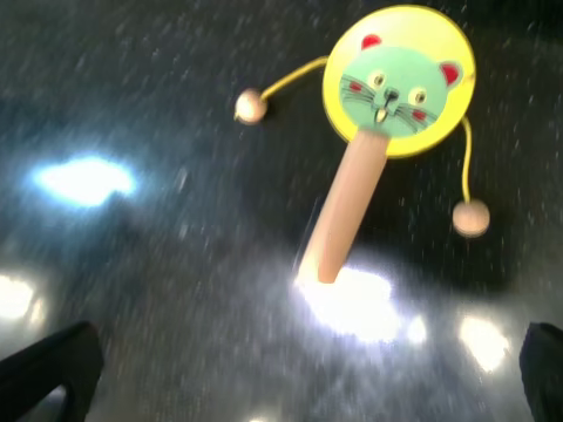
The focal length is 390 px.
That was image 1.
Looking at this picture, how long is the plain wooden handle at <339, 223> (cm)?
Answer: 5.7
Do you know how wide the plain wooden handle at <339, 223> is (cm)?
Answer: 1.4
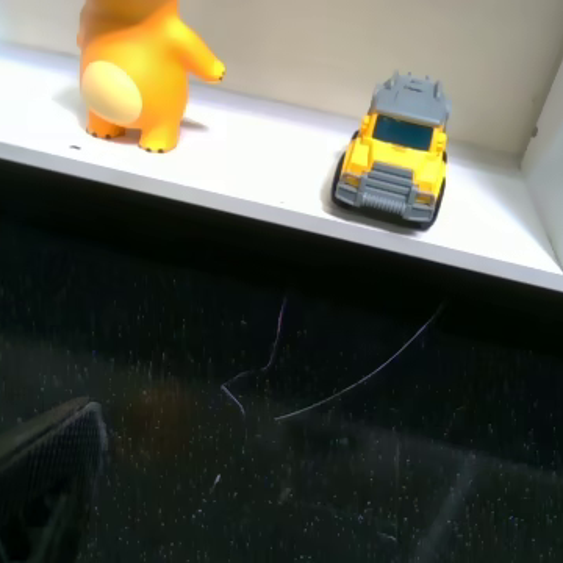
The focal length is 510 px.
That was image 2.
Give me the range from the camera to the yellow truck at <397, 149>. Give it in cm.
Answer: 27.7
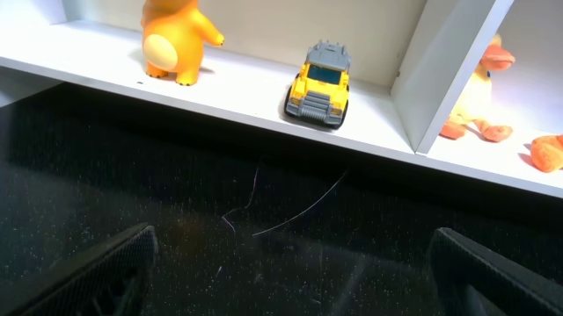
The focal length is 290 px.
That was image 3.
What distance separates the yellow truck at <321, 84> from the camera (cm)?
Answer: 27.7
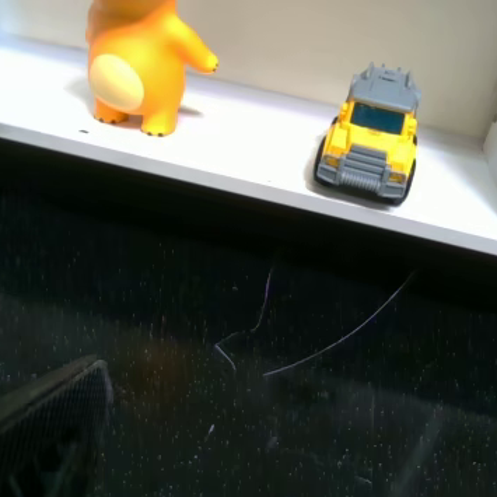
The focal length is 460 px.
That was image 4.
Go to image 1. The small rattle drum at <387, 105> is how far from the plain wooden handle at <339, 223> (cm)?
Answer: 4.4
